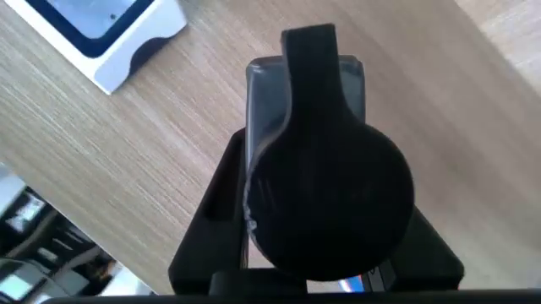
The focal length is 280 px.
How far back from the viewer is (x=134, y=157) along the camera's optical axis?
271 millimetres

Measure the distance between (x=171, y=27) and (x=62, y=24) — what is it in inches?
3.35

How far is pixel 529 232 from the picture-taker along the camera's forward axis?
1.045ft

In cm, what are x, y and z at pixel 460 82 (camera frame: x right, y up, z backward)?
(22.2, 8.2, -31.8)

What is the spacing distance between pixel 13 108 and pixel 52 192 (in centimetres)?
8.9

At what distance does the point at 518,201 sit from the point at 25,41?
0.555 m

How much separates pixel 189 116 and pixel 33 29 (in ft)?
0.561

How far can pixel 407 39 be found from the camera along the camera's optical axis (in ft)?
1.025

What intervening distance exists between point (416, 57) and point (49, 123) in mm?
393

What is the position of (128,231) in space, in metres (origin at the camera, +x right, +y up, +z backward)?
(-0.138, -0.078, -0.267)

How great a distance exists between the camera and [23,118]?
262mm

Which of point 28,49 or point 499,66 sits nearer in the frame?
point 28,49

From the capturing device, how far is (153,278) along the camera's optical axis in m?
0.271

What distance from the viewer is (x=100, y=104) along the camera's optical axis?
0.270 meters

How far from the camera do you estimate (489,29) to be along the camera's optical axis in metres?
0.317

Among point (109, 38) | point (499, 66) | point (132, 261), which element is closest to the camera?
point (109, 38)

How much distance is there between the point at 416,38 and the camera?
12.36 inches

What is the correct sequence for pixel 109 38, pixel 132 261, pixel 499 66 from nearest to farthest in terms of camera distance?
1. pixel 109 38
2. pixel 132 261
3. pixel 499 66

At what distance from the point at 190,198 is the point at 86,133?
0.119 m

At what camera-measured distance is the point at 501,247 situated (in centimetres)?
31.5

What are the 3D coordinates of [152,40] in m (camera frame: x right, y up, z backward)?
(-0.107, 0.103, -0.250)

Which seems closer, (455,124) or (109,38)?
(109,38)
